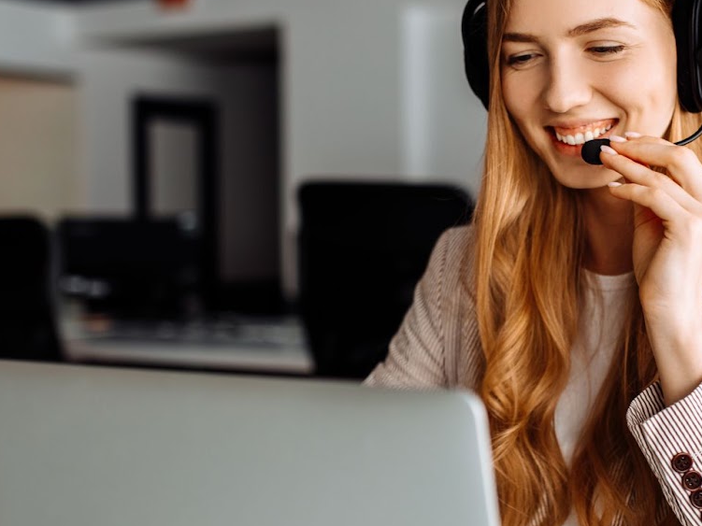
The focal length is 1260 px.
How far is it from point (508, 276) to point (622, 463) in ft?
0.73

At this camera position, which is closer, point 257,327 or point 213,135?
point 257,327

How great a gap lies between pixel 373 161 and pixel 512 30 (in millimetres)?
6024

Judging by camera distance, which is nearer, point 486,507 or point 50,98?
point 486,507

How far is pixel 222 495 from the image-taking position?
61cm

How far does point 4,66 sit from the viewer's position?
8.20m

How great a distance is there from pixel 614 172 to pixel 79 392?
57 cm

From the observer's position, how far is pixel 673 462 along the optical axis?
2.99ft

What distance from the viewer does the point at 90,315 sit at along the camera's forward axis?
17.9 ft

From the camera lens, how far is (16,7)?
825 centimetres

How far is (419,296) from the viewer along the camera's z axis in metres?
1.35

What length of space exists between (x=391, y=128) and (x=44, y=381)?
6404 millimetres

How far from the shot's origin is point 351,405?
0.56 m

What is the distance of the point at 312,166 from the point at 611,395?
20.6 feet

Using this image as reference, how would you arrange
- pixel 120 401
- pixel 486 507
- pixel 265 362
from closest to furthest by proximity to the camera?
pixel 486 507
pixel 120 401
pixel 265 362

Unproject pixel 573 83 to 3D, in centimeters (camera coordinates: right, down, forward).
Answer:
(19, -15, 107)

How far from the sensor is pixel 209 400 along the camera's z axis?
0.60 metres

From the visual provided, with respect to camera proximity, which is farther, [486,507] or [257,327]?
[257,327]

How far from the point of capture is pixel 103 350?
4.05 m

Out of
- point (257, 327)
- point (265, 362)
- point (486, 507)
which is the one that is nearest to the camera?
point (486, 507)

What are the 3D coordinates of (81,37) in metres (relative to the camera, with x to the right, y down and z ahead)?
(-1.76, -1.47, 8.56)

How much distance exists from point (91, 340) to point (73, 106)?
477 cm

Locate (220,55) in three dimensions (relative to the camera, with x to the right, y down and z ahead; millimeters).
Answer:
(-960, -1528, 9561)
